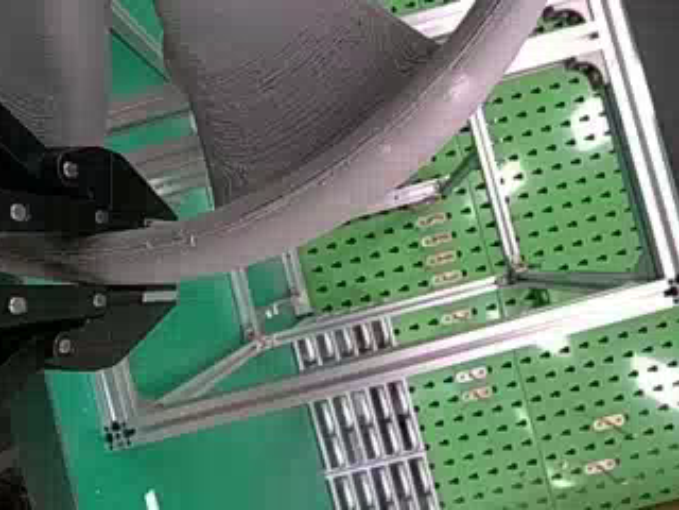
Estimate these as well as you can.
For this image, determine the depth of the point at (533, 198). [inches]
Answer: 44.5
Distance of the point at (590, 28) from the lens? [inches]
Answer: 12.4
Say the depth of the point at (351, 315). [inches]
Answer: 28.5
